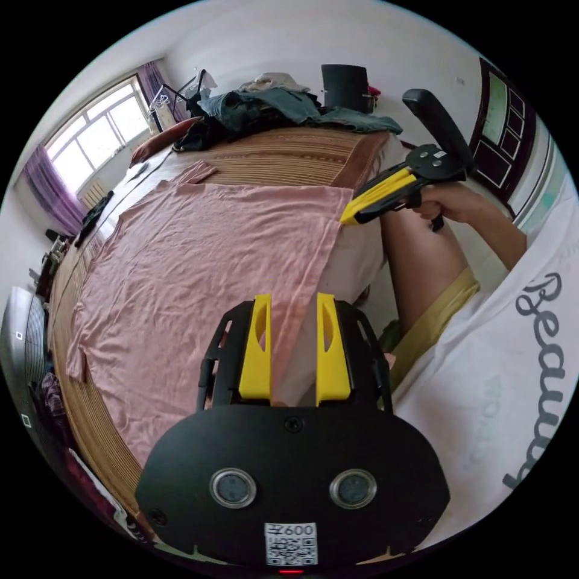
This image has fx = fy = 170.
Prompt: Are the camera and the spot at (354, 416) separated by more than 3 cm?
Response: yes

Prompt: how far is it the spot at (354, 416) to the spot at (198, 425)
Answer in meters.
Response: approx. 0.054 m

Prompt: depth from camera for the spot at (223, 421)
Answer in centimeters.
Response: approx. 4.5 cm

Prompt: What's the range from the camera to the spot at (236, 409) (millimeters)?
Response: approx. 50 mm

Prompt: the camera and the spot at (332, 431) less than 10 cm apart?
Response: yes

